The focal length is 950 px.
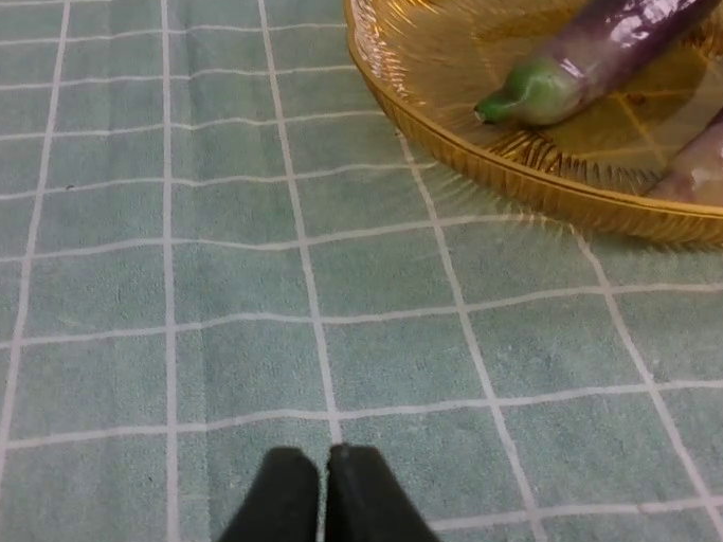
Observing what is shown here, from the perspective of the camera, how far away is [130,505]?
0.825ft

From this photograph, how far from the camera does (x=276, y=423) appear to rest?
0.895 feet

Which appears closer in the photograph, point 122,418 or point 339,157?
point 122,418

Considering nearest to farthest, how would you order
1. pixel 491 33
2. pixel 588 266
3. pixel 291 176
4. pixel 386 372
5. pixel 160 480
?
1. pixel 160 480
2. pixel 386 372
3. pixel 588 266
4. pixel 291 176
5. pixel 491 33

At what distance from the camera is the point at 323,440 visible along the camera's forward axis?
27.0 cm

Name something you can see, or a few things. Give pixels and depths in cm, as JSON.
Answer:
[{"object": "amber plate", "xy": [426, 137], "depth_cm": 33.9}]

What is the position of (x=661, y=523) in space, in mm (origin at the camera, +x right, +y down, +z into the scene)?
(78, 66, 255)

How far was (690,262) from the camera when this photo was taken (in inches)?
13.05

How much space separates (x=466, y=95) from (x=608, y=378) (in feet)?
0.52

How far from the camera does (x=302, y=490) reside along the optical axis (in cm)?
10.1

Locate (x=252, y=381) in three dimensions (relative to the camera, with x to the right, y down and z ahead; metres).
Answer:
(-0.033, 0.033, 0.285)

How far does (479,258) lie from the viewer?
0.33 metres

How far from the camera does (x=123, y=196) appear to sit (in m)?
0.35

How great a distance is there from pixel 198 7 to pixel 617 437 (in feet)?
0.98

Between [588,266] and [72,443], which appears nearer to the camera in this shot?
[72,443]

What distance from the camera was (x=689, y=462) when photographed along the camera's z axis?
270mm

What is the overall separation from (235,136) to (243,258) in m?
0.07

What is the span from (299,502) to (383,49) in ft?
1.07
